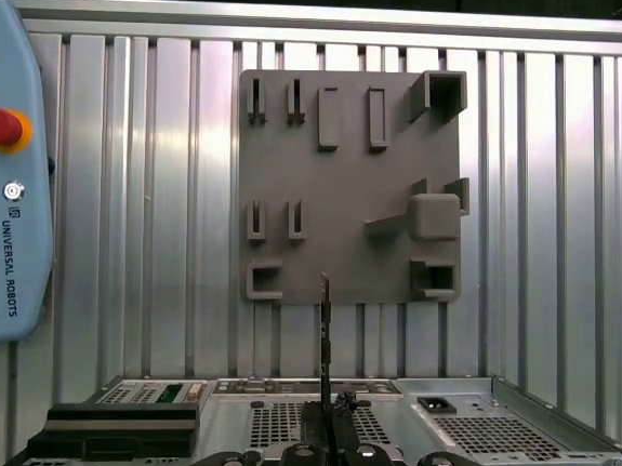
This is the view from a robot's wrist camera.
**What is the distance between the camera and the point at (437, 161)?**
about 40.8 centimetres

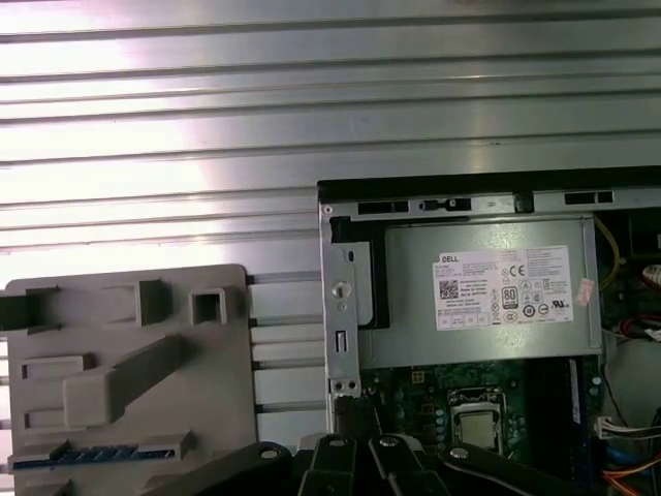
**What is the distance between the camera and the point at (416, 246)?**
about 22.4 centimetres

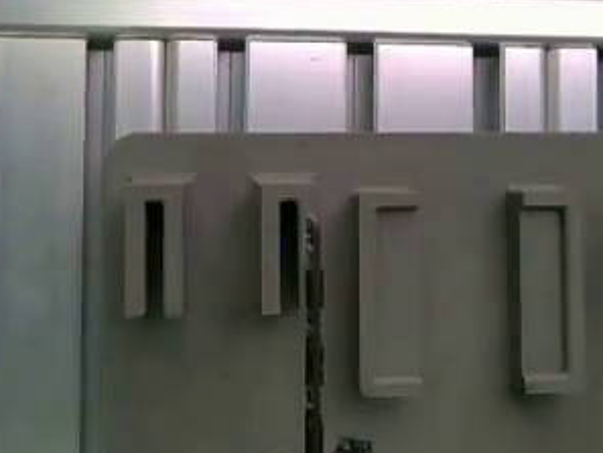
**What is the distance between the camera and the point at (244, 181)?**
about 23.6 centimetres

